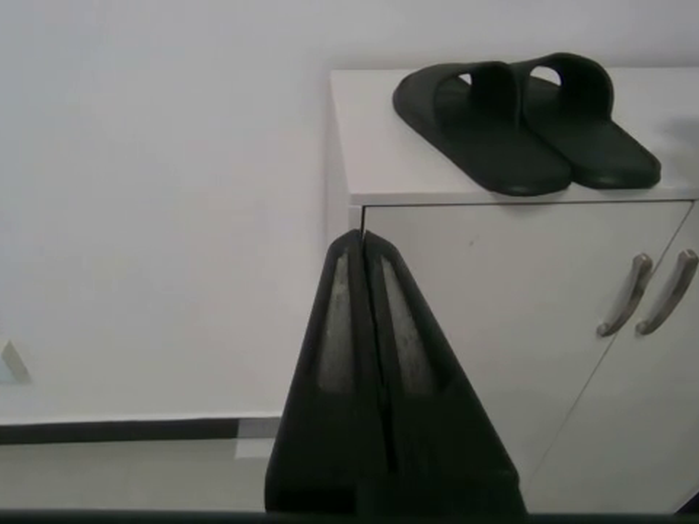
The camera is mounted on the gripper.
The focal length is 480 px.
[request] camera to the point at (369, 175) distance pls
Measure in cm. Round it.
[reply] 29 cm
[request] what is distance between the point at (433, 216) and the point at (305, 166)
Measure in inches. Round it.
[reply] 10 in
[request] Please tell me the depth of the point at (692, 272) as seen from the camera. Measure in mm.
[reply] 338 mm
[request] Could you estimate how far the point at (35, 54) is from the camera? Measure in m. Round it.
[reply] 0.42 m
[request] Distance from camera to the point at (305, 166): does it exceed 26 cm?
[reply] yes
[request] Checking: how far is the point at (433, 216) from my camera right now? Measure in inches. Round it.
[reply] 11 in
